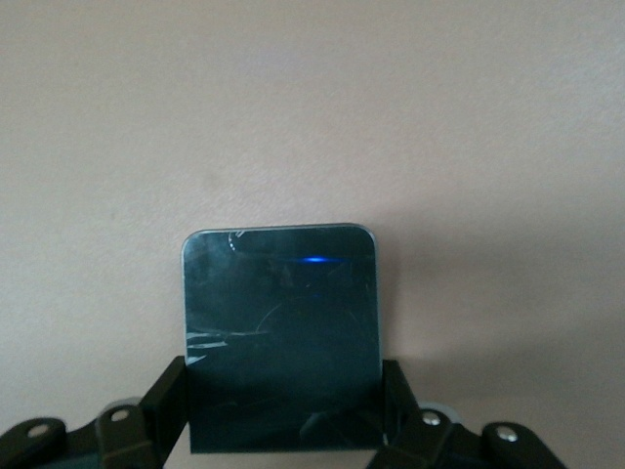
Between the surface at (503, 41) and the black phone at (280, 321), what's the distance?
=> It's about 14.0 cm.
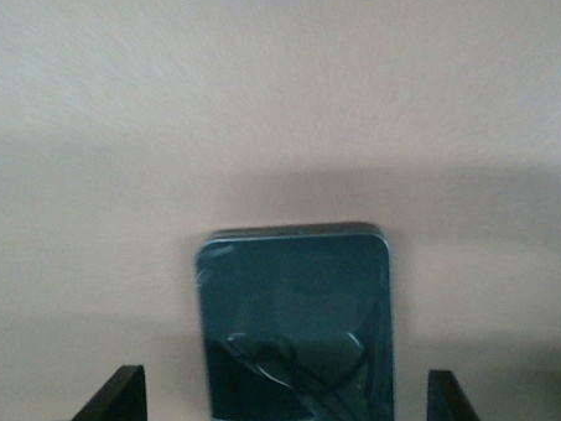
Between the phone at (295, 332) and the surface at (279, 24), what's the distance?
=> It's about 11.8 cm.
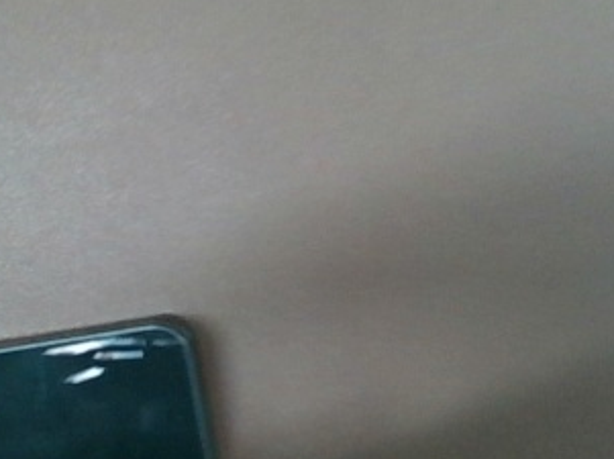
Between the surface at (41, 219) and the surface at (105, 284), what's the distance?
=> It's about 2.5 cm.
